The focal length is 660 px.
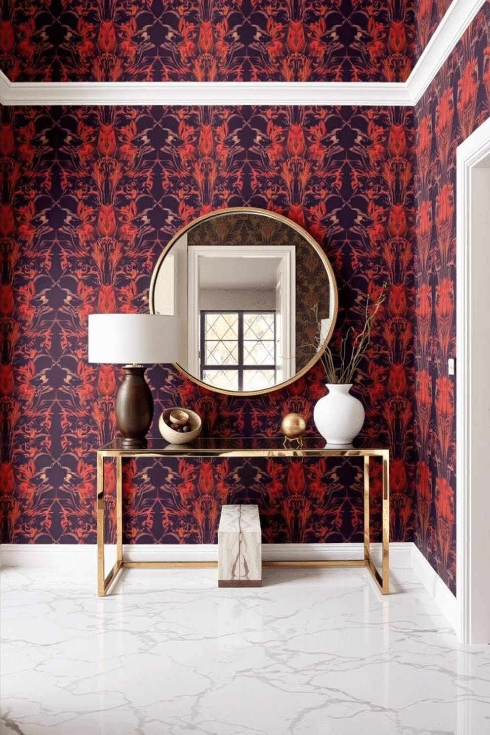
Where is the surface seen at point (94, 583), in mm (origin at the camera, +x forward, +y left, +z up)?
(3332, 764, -1094)

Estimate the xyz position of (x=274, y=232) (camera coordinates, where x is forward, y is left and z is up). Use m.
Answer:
(3.48, -0.16, 0.71)

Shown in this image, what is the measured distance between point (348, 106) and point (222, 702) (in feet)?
9.55

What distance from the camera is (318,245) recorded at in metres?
3.47

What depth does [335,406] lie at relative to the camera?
3256 mm

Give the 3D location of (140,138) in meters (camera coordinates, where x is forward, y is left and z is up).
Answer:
(3.53, 0.56, 1.23)

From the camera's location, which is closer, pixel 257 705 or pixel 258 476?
pixel 257 705

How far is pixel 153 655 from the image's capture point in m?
2.49

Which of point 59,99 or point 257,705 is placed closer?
point 257,705

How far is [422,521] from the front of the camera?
3.39 m

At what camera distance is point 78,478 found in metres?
3.57

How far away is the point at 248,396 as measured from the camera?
356 centimetres

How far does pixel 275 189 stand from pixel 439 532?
76.3 inches

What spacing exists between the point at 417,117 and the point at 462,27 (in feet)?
2.69

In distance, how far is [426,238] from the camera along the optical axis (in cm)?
328

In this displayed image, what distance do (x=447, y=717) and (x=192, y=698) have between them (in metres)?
0.82

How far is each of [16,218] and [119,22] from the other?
1.17 m

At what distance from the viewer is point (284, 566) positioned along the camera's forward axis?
11.5 ft

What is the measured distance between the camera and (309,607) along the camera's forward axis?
2.98 meters

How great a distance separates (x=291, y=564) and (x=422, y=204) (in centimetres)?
199
